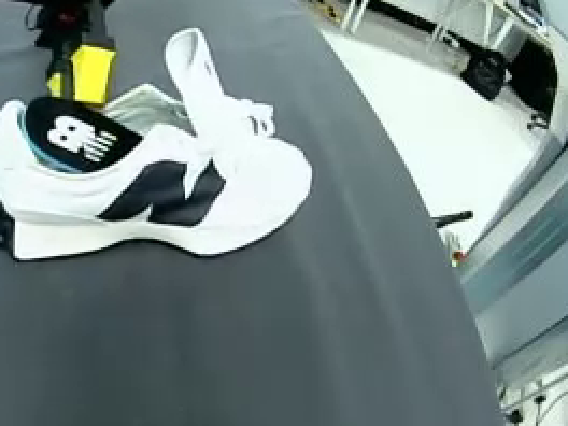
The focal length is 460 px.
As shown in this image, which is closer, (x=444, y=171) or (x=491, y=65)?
(x=444, y=171)

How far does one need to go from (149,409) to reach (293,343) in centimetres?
13.4

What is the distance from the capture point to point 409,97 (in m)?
2.711

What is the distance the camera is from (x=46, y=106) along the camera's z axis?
28.2cm

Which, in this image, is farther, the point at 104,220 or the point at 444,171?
the point at 444,171

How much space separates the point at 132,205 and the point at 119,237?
41mm

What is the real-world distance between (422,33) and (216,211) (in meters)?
4.250

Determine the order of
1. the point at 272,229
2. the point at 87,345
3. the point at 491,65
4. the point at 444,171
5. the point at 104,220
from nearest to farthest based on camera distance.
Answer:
the point at 87,345, the point at 104,220, the point at 272,229, the point at 444,171, the point at 491,65

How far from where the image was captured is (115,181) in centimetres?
30.0

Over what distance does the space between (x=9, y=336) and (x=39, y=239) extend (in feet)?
0.259

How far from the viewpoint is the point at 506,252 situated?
742 mm

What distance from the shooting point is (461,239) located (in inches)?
47.85

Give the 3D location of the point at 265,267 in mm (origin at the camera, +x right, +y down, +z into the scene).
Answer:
(-16, 49, 407)

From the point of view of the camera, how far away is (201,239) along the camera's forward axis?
1.231ft

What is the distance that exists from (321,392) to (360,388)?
40 mm

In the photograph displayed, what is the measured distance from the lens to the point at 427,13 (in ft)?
13.003

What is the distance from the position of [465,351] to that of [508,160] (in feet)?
9.265

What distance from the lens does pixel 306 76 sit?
681 millimetres

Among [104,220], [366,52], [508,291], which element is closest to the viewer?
[104,220]

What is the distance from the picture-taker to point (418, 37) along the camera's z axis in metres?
3.798

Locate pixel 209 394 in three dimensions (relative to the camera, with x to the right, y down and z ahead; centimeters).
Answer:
(-5.0, 13.2, 31.0)

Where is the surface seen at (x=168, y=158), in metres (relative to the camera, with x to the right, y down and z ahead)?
(-0.082, -0.040, 0.322)

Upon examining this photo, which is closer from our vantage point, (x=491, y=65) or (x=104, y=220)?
(x=104, y=220)
